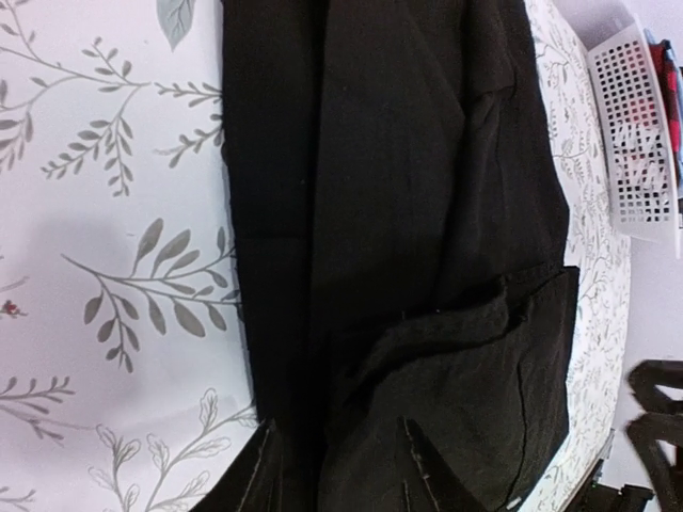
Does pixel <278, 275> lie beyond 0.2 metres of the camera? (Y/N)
N
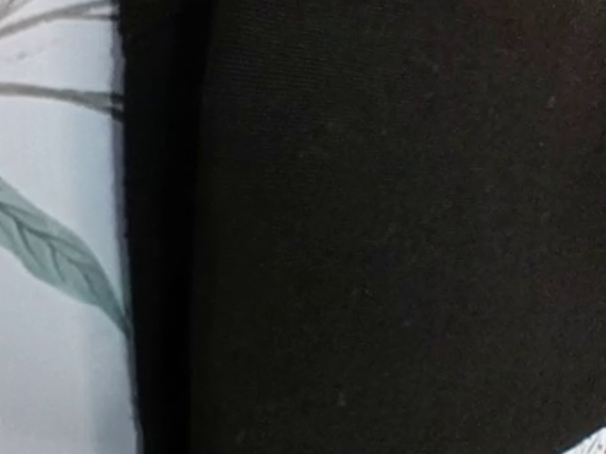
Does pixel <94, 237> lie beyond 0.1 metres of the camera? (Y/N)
N
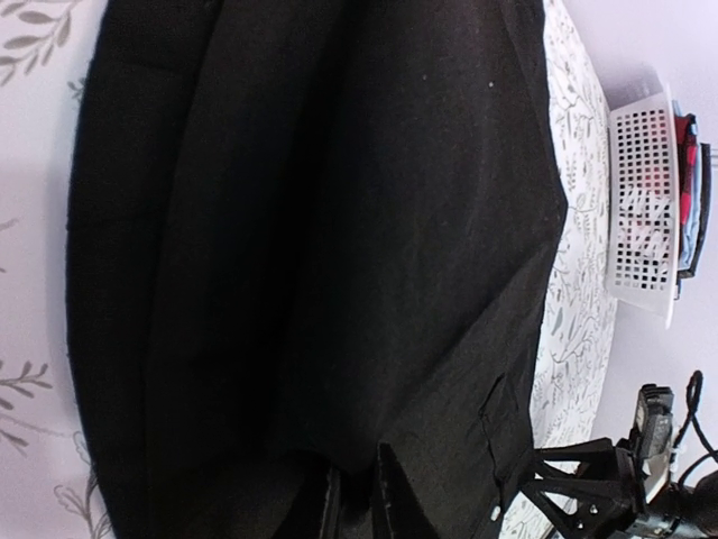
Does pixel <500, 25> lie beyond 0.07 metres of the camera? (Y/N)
Y
